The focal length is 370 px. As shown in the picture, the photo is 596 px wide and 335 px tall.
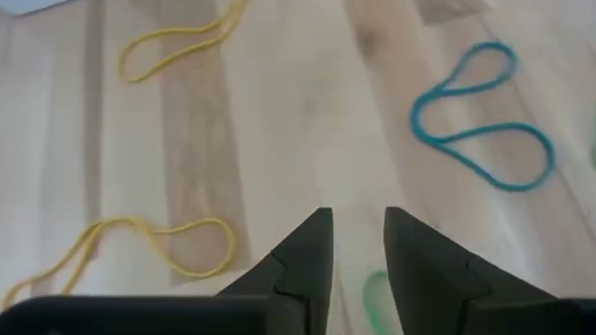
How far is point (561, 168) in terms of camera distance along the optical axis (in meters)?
0.177

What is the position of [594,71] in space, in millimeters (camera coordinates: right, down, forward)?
(162, -52, 188)

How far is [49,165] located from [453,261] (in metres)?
0.269

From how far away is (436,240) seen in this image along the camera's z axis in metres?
0.081

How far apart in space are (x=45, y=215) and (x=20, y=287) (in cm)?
4.3

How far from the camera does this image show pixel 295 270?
0.068 meters

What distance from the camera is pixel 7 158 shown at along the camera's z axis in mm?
267

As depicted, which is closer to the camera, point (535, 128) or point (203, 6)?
point (535, 128)

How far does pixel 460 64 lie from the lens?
20.9 cm

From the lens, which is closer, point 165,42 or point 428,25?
point 428,25

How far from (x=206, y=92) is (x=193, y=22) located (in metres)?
0.063

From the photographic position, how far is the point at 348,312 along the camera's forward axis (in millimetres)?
180

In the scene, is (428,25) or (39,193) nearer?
(428,25)

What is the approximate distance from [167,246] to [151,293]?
0.026 meters

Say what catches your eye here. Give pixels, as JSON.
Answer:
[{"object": "blue band", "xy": [476, 132]}, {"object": "green band", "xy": [379, 304]}]

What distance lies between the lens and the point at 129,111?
0.839ft

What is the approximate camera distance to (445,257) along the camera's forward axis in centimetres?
7.2

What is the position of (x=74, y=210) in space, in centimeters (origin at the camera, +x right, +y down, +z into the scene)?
(-13.7, 2.7, 23.8)
